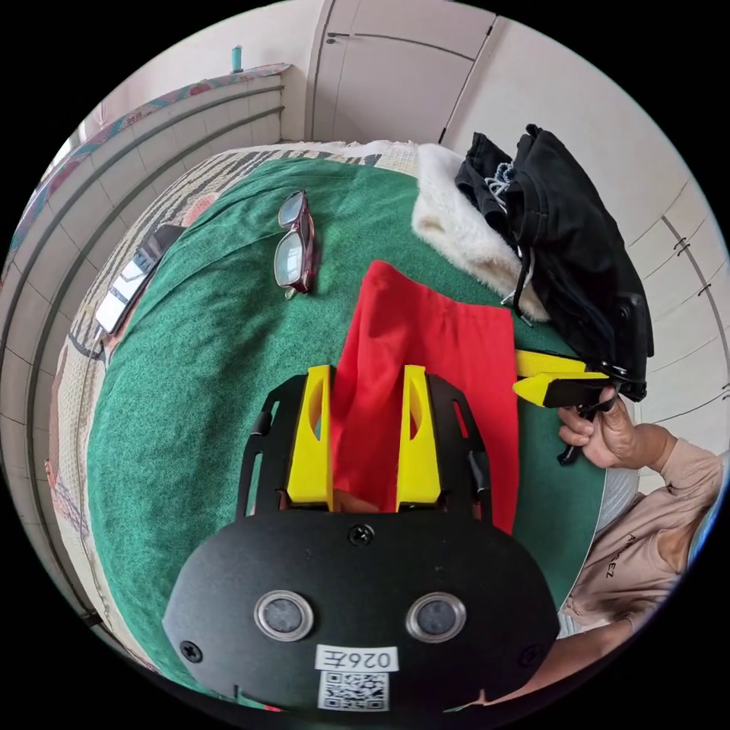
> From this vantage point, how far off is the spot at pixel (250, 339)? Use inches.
The depth is 7 inches.
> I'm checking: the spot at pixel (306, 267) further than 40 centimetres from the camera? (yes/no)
no
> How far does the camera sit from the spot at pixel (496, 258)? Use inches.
The camera is 7 inches from the spot at pixel (496, 258).
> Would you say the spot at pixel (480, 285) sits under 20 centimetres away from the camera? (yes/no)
no
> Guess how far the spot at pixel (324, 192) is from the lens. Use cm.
The camera is 24 centimetres from the spot at pixel (324, 192).
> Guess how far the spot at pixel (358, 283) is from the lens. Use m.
It's about 0.21 metres away.
